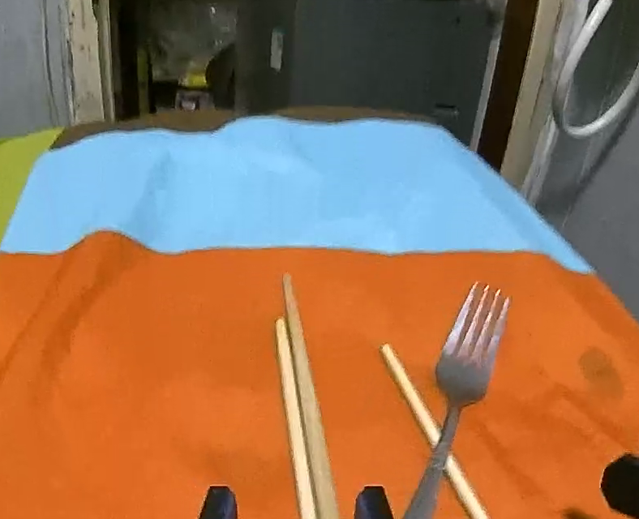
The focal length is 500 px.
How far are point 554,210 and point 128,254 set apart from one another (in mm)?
860

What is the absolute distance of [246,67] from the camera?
1306mm

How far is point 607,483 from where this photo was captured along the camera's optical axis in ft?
0.41

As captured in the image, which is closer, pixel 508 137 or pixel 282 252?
pixel 282 252

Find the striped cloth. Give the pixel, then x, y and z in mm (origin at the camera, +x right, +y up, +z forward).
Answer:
(125,354), at (-77, -36, 185)

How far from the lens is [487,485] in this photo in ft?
0.52

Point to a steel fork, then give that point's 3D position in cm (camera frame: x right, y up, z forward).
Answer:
(465, 361), at (6.4, -4.2, 20.7)

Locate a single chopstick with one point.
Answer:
(453, 469)

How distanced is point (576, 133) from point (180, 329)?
736 mm

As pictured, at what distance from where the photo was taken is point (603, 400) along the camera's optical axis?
19.9 cm

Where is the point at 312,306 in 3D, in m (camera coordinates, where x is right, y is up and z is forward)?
(-0.003, -0.021, 0.225)

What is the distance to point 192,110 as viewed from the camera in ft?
1.44

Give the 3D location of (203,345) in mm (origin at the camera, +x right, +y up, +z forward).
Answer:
(-47, -34, 196)

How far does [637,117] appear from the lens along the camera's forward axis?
0.70m

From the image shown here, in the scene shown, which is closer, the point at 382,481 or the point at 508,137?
the point at 382,481

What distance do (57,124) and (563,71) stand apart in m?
0.69

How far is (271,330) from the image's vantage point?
0.688 feet

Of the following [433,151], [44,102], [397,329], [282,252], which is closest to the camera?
[397,329]

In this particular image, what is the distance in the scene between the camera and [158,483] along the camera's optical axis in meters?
0.14

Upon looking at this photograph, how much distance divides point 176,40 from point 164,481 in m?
1.84
